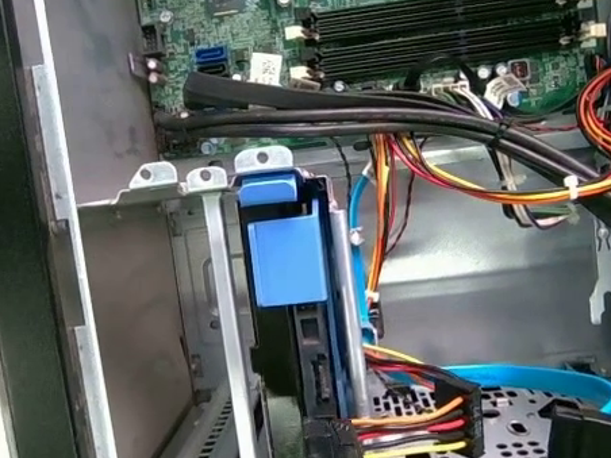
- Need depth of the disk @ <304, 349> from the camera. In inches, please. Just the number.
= 6.6
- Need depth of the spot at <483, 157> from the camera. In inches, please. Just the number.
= 12.1
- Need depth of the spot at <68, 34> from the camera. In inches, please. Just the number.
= 8.6
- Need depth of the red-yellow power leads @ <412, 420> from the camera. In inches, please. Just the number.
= 6.5
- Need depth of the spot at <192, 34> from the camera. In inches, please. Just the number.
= 11.5
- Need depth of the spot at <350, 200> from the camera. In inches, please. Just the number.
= 9.8
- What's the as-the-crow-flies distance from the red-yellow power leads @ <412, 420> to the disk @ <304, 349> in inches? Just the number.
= 1.6
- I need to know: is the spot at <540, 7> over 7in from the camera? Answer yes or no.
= Yes
